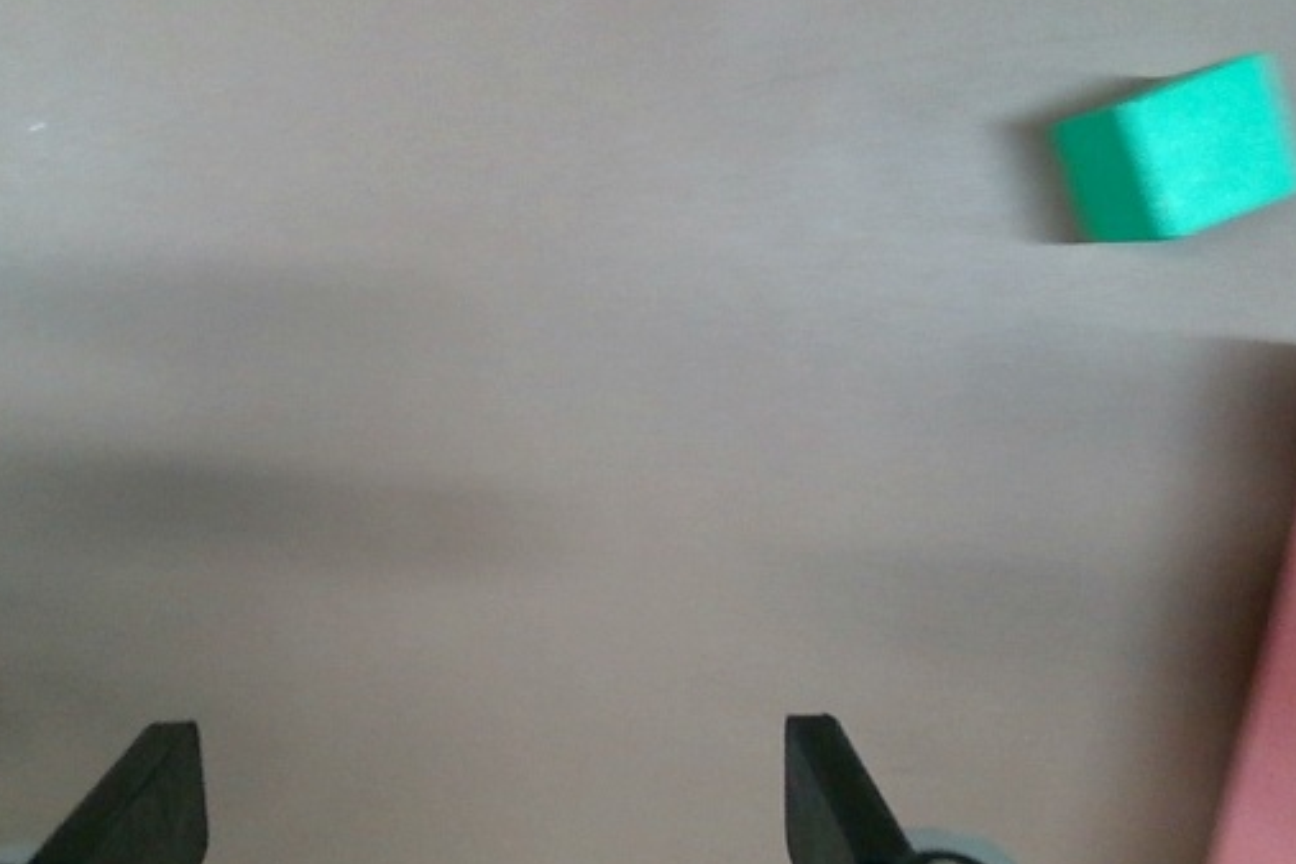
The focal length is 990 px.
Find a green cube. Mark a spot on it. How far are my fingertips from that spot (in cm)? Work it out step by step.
Where the fingertips would meet: pixel (495, 732), depth ≈ 16.4 cm
Green cube: pixel (1172, 162), depth ≈ 32.5 cm
Forward = object depth − fingertip depth = 32.5 − 16.4 = 16.1 cm
Right of the fingertips ≈ 21.4 cm
Down from the fingertips ≈ -12.9 cm
Straight-line distance = √(forward² + right² + down²) = √(16.1² + 21.4² + (-12.9)²) = 29.7 cm
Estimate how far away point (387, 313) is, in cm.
37.5
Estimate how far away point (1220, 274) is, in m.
0.38
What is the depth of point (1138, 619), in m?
0.40
